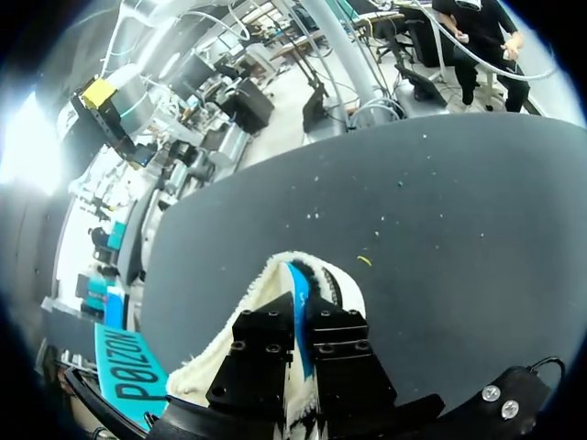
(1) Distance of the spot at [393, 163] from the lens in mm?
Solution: 161 millimetres from the camera.
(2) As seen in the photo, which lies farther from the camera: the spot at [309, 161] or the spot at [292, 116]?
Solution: Looks like the spot at [292, 116].
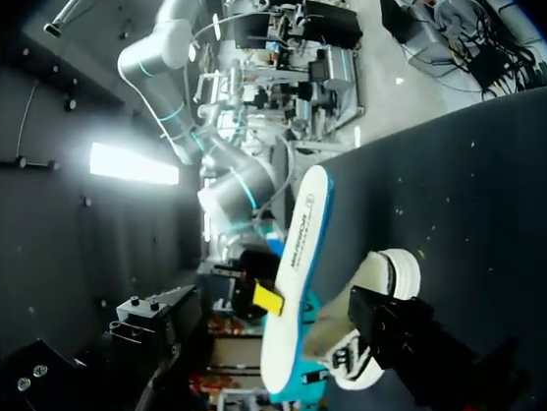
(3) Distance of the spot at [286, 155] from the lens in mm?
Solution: 1378 millimetres from the camera.
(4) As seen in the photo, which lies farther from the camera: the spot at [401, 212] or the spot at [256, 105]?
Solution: Looks like the spot at [256, 105].
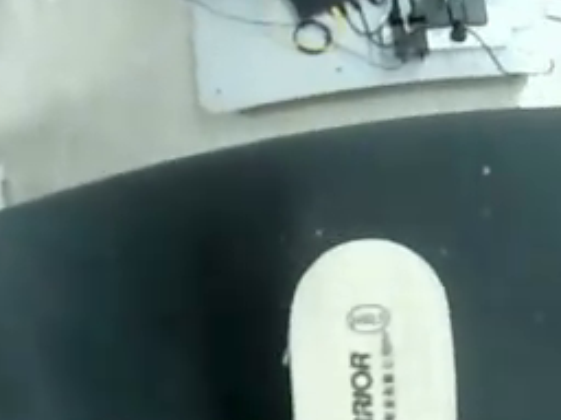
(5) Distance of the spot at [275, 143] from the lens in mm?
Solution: 337 millimetres from the camera.
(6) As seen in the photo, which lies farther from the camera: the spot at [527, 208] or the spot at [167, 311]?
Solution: Looks like the spot at [167, 311].
